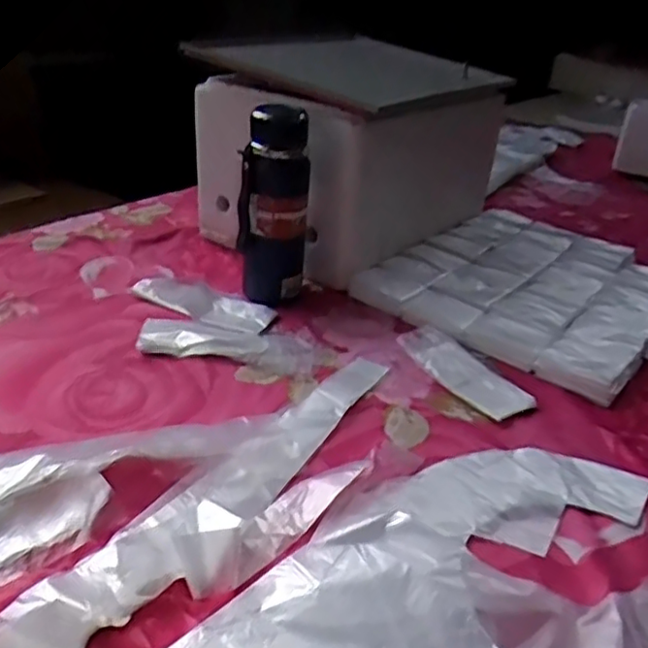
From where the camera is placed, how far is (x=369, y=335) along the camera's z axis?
2.534 ft

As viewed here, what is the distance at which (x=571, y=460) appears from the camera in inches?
23.61

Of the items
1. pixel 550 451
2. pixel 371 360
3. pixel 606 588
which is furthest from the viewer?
pixel 371 360

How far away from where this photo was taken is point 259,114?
709 millimetres

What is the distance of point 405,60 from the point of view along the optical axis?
3.444 feet

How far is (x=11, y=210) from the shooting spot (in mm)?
1530

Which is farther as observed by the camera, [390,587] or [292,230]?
[292,230]

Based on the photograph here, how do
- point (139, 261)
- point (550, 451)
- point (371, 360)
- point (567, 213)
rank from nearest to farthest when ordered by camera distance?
point (550, 451), point (371, 360), point (139, 261), point (567, 213)

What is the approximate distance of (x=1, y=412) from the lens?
599mm

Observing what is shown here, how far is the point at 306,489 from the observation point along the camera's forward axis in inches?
21.07

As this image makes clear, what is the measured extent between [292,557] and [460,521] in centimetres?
14.5

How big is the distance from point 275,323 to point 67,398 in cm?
25.0

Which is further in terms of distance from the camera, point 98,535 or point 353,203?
point 353,203

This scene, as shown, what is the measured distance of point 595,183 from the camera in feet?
4.420

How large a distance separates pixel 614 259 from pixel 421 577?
671mm

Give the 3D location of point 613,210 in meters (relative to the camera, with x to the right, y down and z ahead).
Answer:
(0.551, -0.215, 1.231)

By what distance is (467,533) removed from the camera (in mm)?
519

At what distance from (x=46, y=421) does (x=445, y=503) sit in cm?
36.8

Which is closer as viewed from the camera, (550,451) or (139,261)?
(550,451)

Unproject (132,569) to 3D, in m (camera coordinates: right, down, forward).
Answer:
(-0.130, 0.167, 0.439)

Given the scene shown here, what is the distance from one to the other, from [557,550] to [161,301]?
51.5cm

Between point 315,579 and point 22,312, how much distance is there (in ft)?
1.599

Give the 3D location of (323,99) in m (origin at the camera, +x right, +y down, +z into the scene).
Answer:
(-0.001, -0.247, 0.712)
